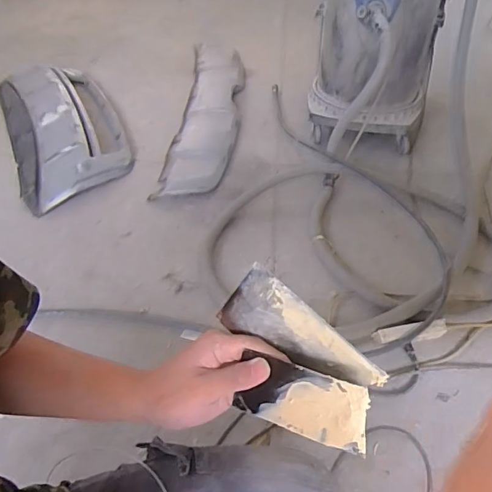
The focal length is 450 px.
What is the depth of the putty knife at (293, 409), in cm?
38.1
